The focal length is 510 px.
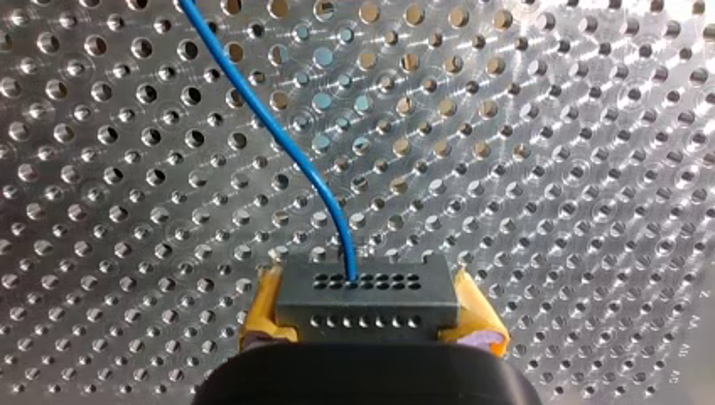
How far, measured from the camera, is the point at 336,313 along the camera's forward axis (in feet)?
0.405

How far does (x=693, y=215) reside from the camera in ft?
0.904

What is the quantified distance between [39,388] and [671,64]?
0.381m

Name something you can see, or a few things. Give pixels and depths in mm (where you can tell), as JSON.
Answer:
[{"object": "blue cable", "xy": [287, 144]}, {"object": "connector", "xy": [366, 296], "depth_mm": 125}]

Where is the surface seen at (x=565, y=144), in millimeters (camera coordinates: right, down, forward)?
(103, -36, 256)

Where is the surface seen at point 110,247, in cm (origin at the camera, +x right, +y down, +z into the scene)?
(-12.9, 1.6, 26.4)

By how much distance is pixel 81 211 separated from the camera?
25.7 cm

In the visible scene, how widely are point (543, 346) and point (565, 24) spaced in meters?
0.181

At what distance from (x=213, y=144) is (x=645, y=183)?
22.1cm

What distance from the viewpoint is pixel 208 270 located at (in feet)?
0.894

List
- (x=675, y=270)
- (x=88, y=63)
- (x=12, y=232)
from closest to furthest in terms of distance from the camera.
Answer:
(x=88, y=63) → (x=12, y=232) → (x=675, y=270)

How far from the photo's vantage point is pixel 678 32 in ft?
0.779

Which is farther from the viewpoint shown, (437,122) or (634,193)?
(634,193)

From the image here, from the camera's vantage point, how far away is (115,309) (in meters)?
0.278

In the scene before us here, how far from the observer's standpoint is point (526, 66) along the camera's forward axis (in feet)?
0.786

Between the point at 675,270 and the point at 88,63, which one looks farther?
the point at 675,270

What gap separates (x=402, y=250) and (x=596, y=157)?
110mm

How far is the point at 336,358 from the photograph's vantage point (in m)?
0.089
